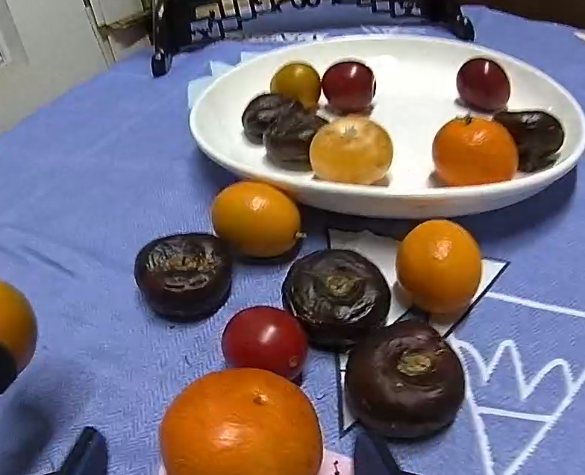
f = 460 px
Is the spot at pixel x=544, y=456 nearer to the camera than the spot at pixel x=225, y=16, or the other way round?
The spot at pixel x=544, y=456 is nearer the lens.
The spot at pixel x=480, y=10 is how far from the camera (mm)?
The camera is 633 millimeters from the spot at pixel x=480, y=10.
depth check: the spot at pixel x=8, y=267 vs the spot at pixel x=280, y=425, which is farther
The spot at pixel x=8, y=267 is the more distant one.
